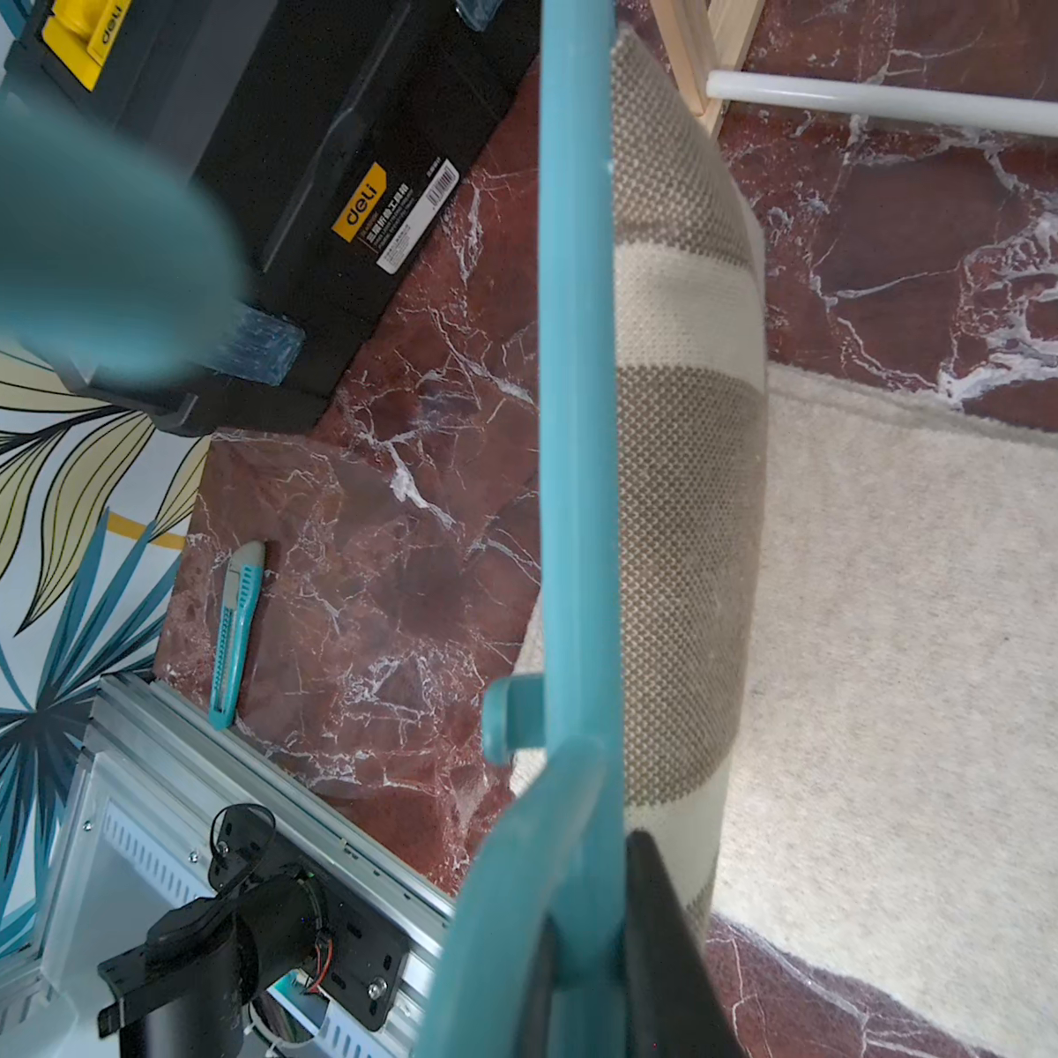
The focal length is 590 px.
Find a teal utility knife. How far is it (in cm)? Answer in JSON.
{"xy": [241, 592], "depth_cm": 50.9}
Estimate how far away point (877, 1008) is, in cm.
31.9
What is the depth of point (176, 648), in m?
0.558
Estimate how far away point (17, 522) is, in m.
0.497
